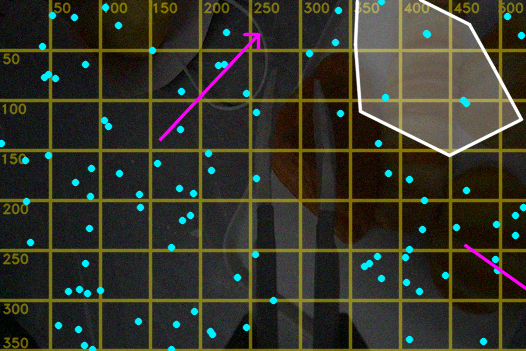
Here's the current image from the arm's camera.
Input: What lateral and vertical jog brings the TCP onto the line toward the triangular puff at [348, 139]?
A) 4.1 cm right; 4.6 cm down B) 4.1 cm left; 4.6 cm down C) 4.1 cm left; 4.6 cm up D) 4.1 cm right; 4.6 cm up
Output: D
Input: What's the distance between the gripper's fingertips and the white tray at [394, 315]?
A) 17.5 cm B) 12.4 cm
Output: B
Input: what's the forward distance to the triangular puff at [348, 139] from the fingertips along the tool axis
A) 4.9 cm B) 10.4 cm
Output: B
